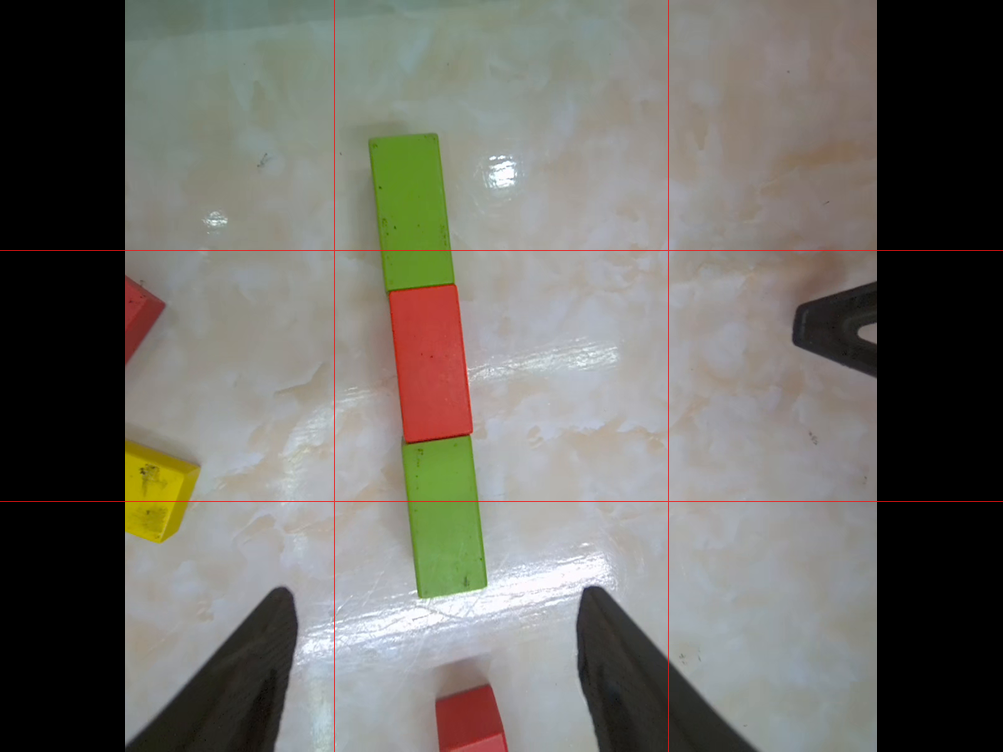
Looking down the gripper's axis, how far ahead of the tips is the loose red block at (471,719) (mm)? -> ~37 millimetres
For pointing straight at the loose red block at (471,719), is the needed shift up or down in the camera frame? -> down
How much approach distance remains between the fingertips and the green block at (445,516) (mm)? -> ~68 millimetres
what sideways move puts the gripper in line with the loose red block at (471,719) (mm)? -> right: 14 millimetres
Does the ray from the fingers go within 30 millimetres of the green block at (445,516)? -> no
